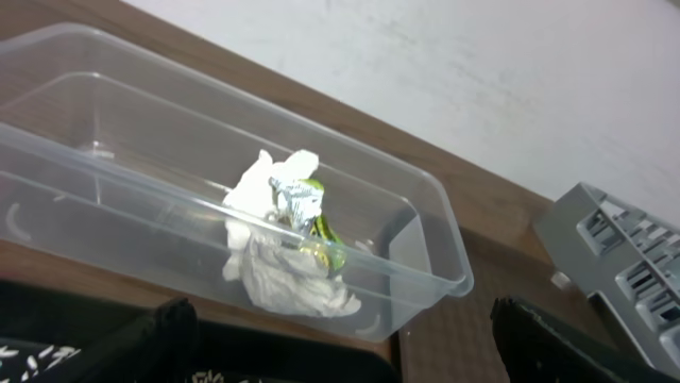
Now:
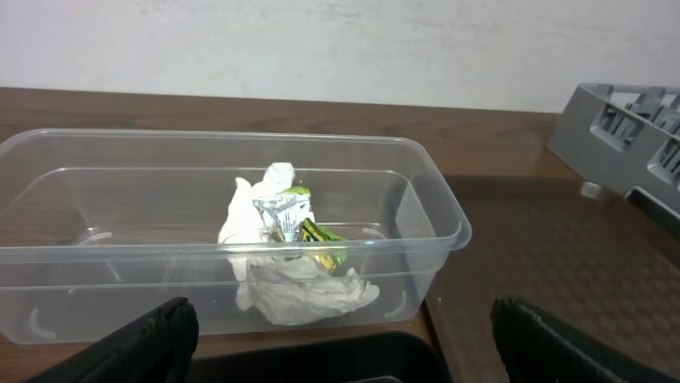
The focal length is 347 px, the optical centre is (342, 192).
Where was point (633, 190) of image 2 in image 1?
[596, 294]
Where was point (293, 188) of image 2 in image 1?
[310, 180]
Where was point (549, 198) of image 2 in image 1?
[524, 274]
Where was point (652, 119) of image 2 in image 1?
[630, 237]
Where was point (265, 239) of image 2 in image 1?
[272, 220]
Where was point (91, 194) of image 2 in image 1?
[112, 109]
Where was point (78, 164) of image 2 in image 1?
[112, 76]
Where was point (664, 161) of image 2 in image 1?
[629, 276]
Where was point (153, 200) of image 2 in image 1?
[170, 139]
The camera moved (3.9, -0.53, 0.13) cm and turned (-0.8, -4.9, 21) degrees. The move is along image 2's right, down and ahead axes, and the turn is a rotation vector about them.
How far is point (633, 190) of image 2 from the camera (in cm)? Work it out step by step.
In image 1: (596, 294)
Lens distortion: small
Without the rotation = (596, 294) rotated by (0.8, 4.9, -21) degrees = (665, 186)
Disparity in x = 665 - 633 = 32 px
Pixels from centre = 665 - 342 = 323 px
Depth = (focal length * move right - pixels from centre * move ahead) / disparity = (347 * 3.9 - 323 * 0.13) / 32 = (1353.3 - 41.99) / 32 = 1311.31 / 32 = 41.0 cm
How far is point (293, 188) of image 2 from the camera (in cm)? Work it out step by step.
In image 1: (310, 180)
Lens distortion: small
Without the rotation = (310, 180) rotated by (0.8, 4.9, -21) degrees = (336, 182)
Disparity in x = 336 - 293 = 43 px
Pixels from centre = 336 - 342 = -6 px
Depth = (focal length * move right - pixels from centre * move ahead) / disparity = (347 * 3.9 - (-6) * 0.13) / 43 = (1353.3 - (-0.78)) / 43 = 1354.08 / 43 = 31.5 cm
